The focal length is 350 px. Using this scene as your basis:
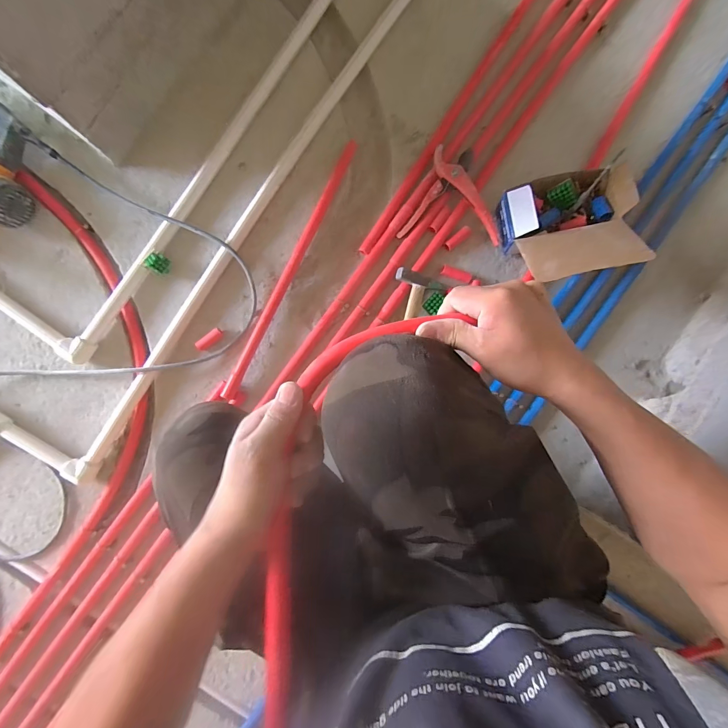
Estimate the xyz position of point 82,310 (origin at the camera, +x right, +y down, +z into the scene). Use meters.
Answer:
(-0.538, -0.102, 0.673)

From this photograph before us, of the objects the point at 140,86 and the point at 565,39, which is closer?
the point at 140,86

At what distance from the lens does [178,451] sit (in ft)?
1.22

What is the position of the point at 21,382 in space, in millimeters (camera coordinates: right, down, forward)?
(-647, 34, 666)

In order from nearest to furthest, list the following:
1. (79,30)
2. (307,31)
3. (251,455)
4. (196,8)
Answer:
(251,455)
(79,30)
(196,8)
(307,31)

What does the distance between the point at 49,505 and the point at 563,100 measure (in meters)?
1.27

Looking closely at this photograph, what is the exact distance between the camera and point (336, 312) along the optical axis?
676mm

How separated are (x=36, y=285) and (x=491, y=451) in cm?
86.2

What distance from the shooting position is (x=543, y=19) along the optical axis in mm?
699

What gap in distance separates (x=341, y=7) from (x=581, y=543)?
38.34 inches

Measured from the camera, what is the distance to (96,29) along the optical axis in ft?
1.66

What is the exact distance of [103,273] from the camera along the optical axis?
2.204 feet

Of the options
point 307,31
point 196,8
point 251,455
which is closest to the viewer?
point 251,455

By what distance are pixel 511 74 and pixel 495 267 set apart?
0.38 metres

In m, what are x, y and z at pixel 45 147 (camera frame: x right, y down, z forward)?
(-0.571, -0.388, 0.631)

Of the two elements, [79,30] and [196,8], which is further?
[196,8]

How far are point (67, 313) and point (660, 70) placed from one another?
1273 millimetres

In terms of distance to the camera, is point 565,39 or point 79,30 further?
point 565,39

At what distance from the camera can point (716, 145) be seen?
720 mm

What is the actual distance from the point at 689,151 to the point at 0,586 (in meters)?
1.58

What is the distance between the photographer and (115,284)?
0.67 metres

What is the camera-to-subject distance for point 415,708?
214 mm

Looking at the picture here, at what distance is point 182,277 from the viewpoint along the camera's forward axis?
676 millimetres
